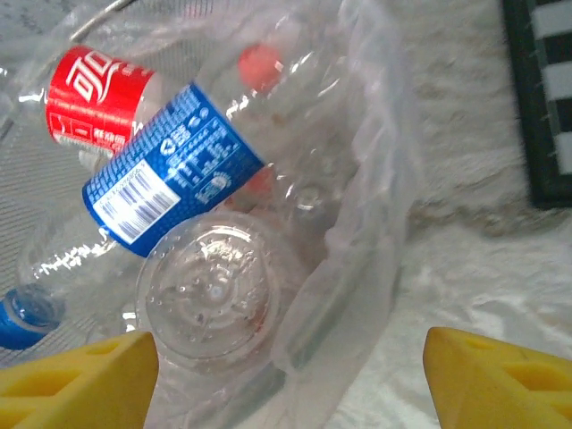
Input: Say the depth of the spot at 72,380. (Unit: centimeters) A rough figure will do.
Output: roughly 7 centimeters
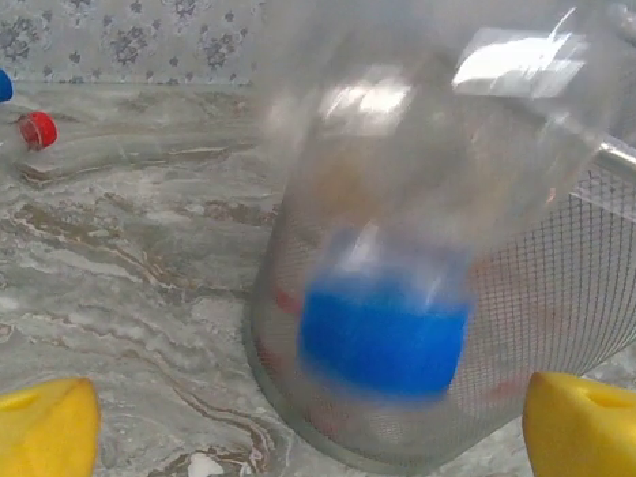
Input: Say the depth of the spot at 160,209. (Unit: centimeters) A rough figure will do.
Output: roughly 47 centimeters
